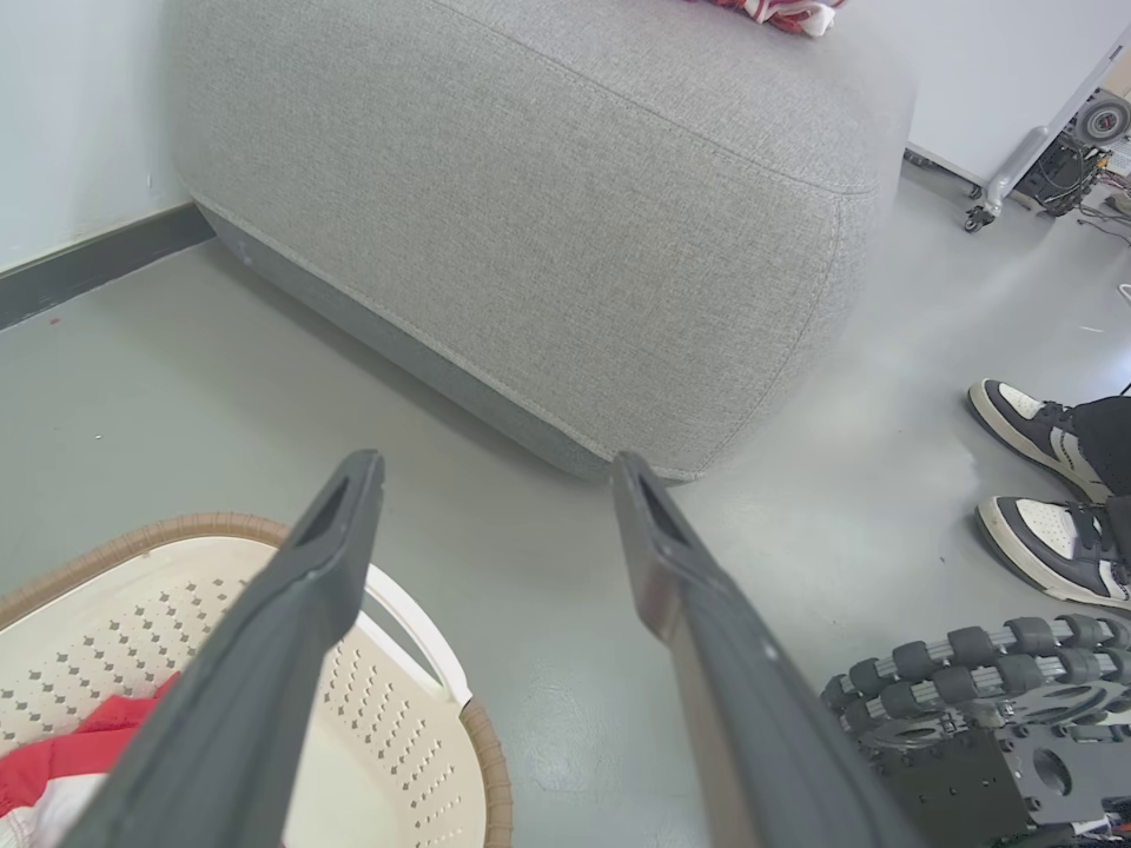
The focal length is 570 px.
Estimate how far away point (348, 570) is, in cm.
8.5
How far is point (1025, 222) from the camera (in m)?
1.604
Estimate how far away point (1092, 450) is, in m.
0.704
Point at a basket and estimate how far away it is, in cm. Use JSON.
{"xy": [125, 611], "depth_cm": 26.7}
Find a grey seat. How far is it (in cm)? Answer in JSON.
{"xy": [562, 236], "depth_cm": 33.7}
